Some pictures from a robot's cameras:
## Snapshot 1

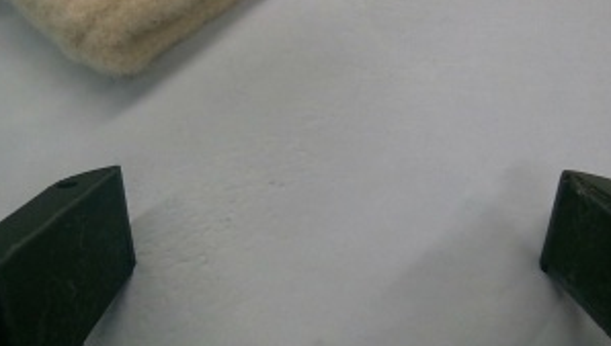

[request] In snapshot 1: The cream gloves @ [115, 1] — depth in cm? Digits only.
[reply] 10.5
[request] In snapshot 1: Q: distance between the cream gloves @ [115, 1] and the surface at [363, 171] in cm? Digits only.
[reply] 7.0
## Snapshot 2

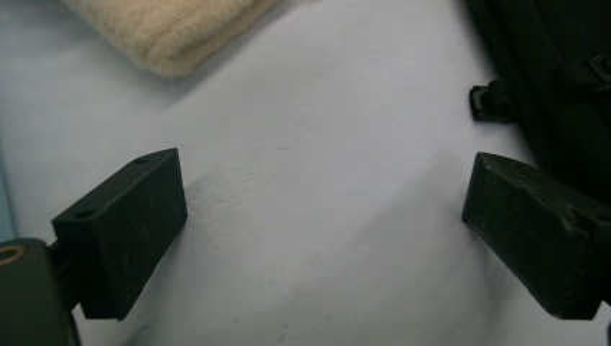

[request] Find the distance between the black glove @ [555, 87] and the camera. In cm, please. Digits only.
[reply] 10.5
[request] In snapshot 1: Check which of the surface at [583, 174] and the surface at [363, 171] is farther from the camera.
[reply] surface at [363, 171]
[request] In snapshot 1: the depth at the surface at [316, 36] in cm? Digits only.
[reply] 12.8
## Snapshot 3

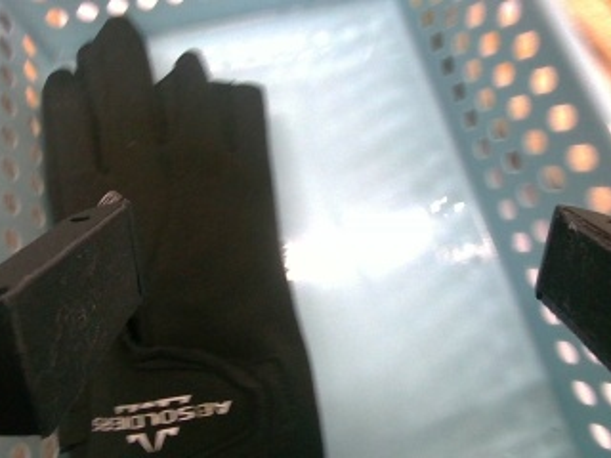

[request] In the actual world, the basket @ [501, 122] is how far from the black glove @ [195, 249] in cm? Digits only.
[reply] 13.2
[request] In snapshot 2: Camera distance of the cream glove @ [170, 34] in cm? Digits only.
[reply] 10.4
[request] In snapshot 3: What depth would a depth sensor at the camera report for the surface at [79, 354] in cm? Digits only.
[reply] 6.8
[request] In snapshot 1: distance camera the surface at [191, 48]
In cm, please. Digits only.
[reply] 12.6
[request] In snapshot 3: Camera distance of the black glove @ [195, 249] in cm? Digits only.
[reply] 15.7
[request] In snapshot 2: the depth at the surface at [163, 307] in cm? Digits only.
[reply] 8.9
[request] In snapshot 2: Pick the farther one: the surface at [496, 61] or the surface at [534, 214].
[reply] surface at [496, 61]
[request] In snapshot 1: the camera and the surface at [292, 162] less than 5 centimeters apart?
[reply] no
